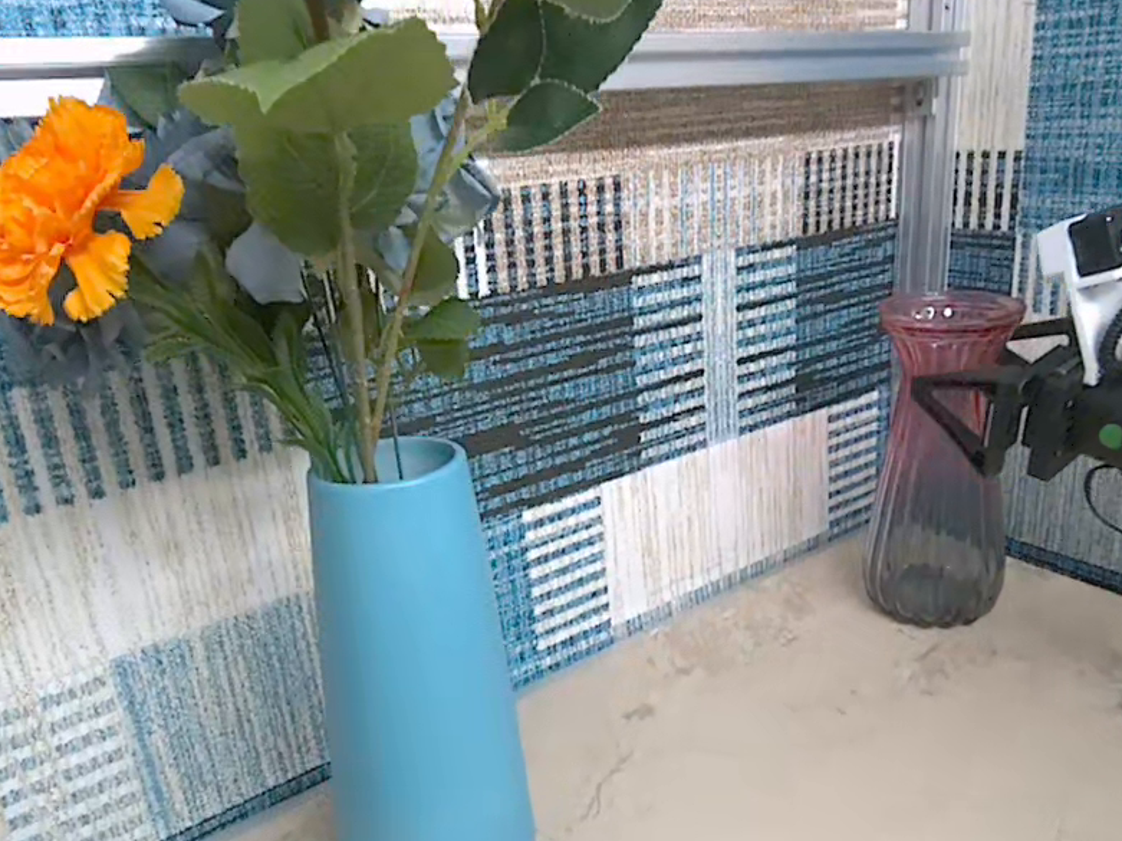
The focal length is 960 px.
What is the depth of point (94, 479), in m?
0.507
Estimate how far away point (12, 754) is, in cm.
51.0
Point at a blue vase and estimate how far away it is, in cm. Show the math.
Pixel: (428, 778)
Endpoints: (325, 698), (508, 669)
Size in pixels = sqrt((508 - 325)**2 + (698 - 669)**2) = 185 px
Physical size ~ 8.4 cm
Distance from the camera = focal length * physical size / size in pixels = 960 * 8.4 / 185 = 43.6 cm
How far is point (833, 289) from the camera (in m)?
0.837
